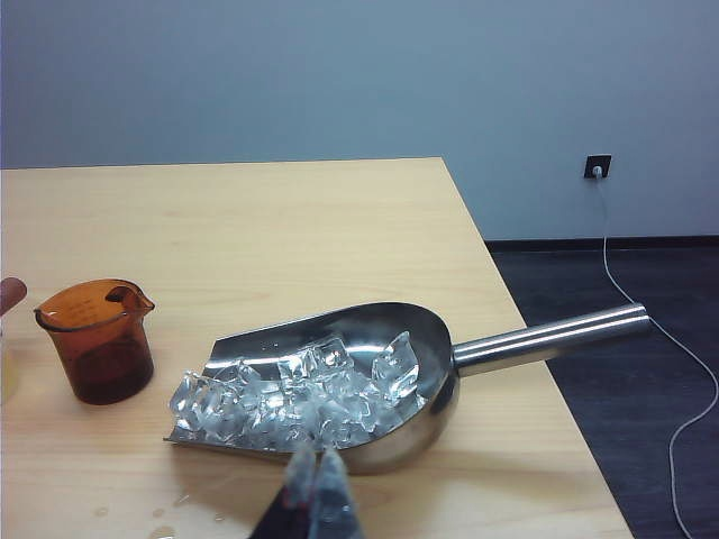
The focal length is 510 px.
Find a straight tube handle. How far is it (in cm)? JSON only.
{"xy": [551, 337], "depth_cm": 27.2}
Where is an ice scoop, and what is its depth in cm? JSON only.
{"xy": [371, 382], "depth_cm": 30.2}
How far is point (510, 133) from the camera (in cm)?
183.9
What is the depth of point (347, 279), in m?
0.457
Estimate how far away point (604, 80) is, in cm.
177.1
